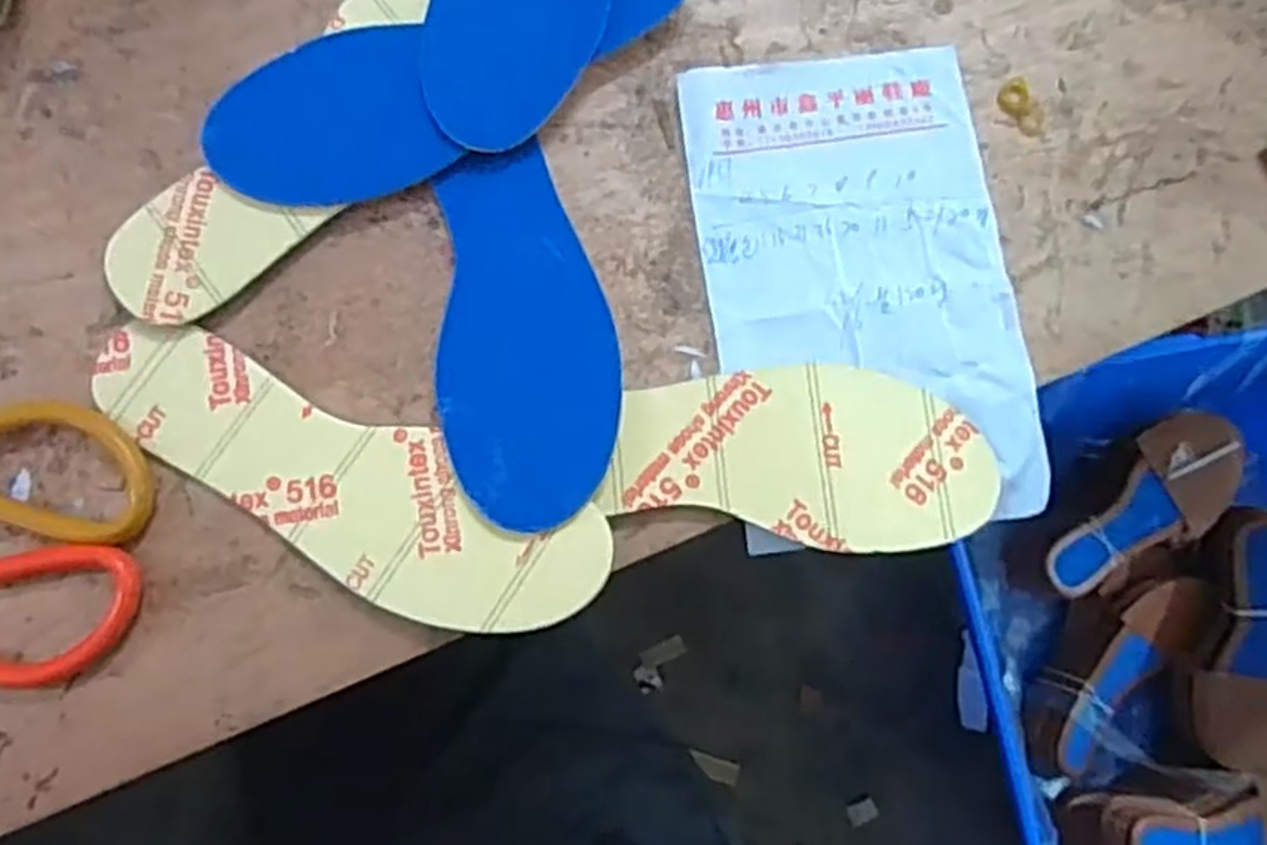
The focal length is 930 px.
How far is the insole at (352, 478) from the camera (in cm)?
36.8
